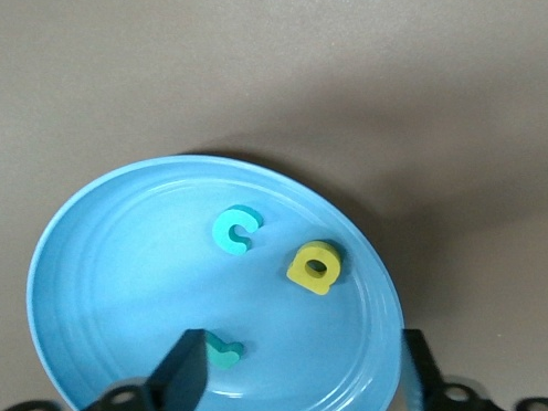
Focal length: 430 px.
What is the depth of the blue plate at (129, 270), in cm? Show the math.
Physical size: about 18.9 cm
Edges: (28, 299), (397, 299)
Apparent size = 397 - 28 = 369 px
Depth = focal length * physical size / apparent size = 430 * 18.9 / 369 = 22.0 cm
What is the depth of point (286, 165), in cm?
21.7
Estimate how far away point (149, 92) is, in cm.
21.0
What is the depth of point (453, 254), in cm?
22.6
